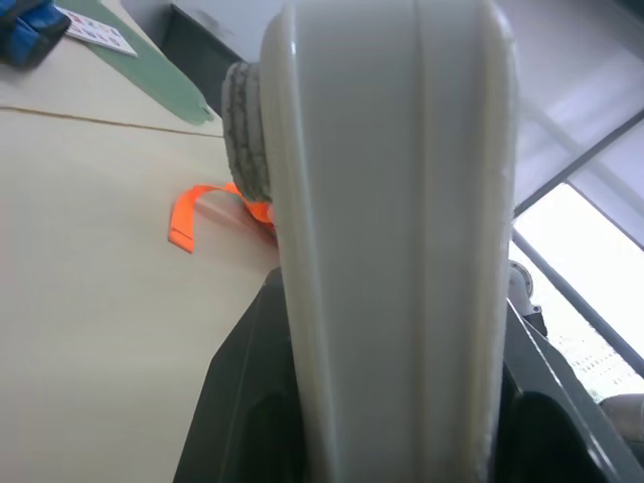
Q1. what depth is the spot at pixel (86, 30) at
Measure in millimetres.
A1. 440

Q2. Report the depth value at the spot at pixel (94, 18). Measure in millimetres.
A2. 483

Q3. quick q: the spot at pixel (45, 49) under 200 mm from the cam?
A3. No

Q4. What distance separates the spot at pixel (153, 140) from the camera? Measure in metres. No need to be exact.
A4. 0.40

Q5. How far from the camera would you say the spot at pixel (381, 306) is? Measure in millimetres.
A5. 60

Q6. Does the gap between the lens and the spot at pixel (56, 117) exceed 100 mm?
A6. Yes

